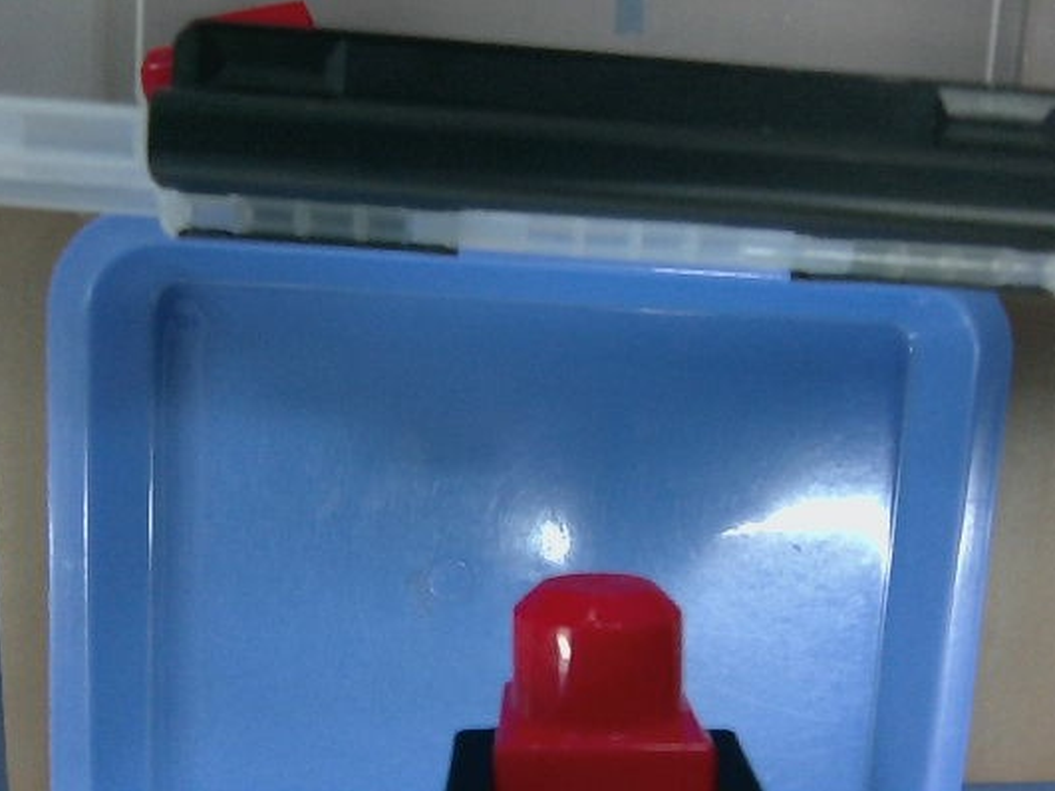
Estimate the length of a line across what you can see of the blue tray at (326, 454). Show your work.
Real span ≈ 33.4 cm
Opposite edges: (52, 568), (984, 568)
Apparent span = 984 − 52 = 932 px
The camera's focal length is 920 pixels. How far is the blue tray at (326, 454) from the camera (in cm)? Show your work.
Depth = focal length × real span / apparent span = 920 × 33.4 / 932 = 33.0 cm
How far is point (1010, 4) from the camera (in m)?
0.339
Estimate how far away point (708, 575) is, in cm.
35.8
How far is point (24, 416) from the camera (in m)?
0.338
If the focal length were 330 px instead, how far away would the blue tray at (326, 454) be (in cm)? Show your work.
Depth = focal length × real span / apparent span = 330 × 33.4 / 932 = 11.8 cm
